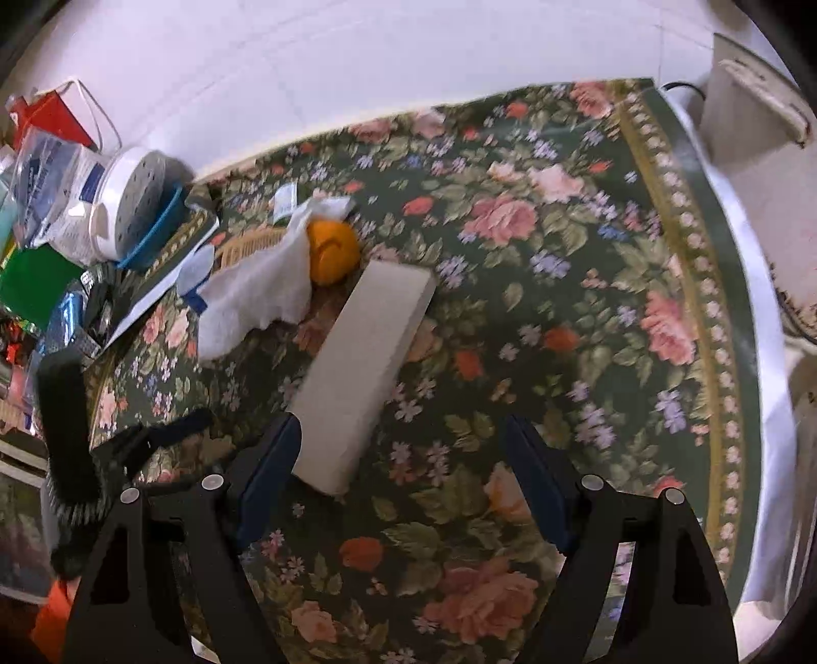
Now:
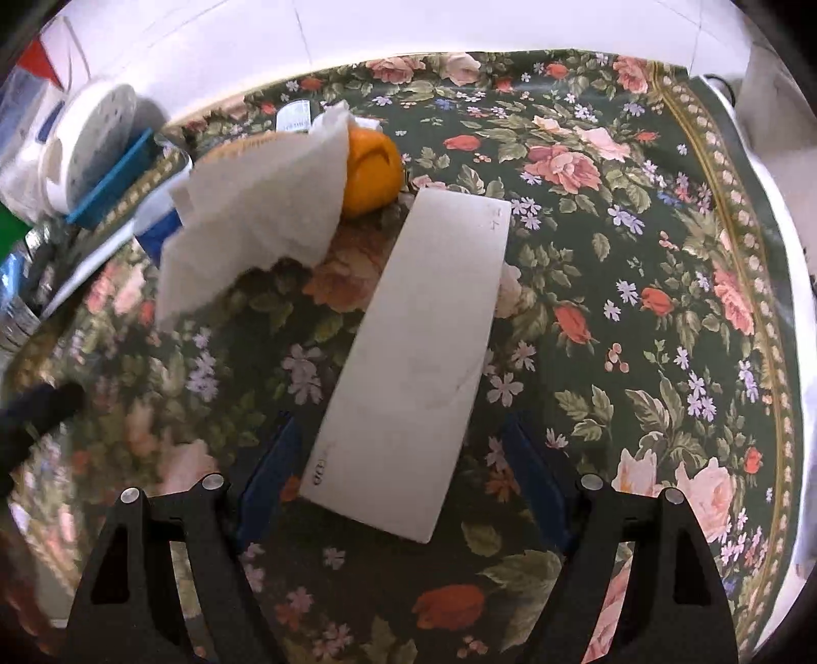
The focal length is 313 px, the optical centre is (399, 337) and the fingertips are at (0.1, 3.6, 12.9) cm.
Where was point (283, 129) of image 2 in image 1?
[276, 212]
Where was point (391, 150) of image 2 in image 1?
[346, 237]
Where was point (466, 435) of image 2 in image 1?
[374, 440]
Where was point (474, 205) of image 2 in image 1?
[397, 279]
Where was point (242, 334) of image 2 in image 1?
[254, 368]
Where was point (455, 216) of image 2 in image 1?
[382, 291]
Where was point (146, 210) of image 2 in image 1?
[185, 271]
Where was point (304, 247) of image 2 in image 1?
[287, 313]
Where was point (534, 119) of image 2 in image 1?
[490, 168]
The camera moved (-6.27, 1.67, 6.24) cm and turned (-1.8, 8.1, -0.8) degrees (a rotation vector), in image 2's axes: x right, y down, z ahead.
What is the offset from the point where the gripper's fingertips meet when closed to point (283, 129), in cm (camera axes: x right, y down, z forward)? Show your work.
In image 1: (276, 212)
Lens distortion: too large to triangulate
Depth by eye ≈ 15.9 cm
Right of the camera ≈ -7.4 cm
Down from the camera ≈ -13.4 cm
Offset = (right, down, depth) - fingertips = (-7.4, -13.4, 15.9) - (0.1, 3.6, 12.9) = (-7.5, -17.0, 3.0) cm
Is that point where the fingertips would close? no
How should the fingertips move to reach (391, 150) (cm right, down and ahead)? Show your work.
In image 1: (346, 237)
Lens distortion: large, but it has little effect on this depth
Corrected for the turn = (346, 237) rotated by (1.8, -8.1, 0.8) degrees = (300, 221)
Parallax in x = 300 - 391 = -91 px
Pixels from centre = 300 - 399 = -99 px
Depth = (focal length × move right - pixels from centre × move ahead) / parallax = (313 × (-6.27) - (-99) × 6.24) / (-91) = (-1962.51 - (-617.76)) / (-91) = -1344.75 / (-91) = 14.8 cm
Right of the camera ≈ -0.4 cm
Down from the camera ≈ -10.1 cm
Offset = (right, down, depth) - fingertips = (-0.4, -10.1, 14.8) - (0.1, 3.6, 12.9) = (-0.5, -13.7, 1.9) cm
Is that point where the fingertips would close? no
